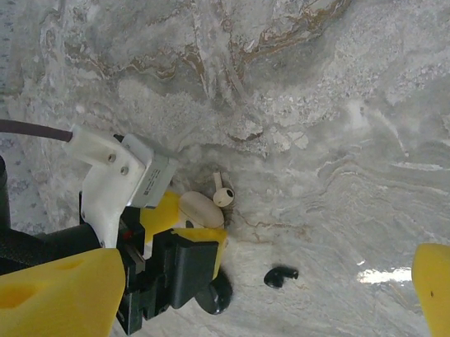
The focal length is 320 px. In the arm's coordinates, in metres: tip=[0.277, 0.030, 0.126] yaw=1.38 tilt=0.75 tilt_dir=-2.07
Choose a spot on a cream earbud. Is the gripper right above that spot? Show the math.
Cream earbud: at (224, 196)
Going straight down, the gripper lands at: (406, 165)
Offset right in the image ~ -0.145 m
Offset up in the image ~ -0.053 m
Image right, in the arm's axes = (cos(yaw), sin(yaw)) = (cos(1.38), sin(1.38)) = (0.190, 0.982)
Image up, in the arm's axes = (-sin(yaw), cos(yaw)) = (-0.982, 0.190)
Move = offset right * image right + offset up * image up = -0.145 * (0.190, 0.982) + (-0.053) * (-0.982, 0.190) = (0.024, -0.152) m
Target = tip + move = (0.277, 0.030) + (0.024, -0.152) = (0.301, -0.122) m
Length of the move = sqrt(0.024**2 + (-0.152)**2) = 0.154 m
Lined up (within 0.02 m)? 0.154 >= 0.02, so no
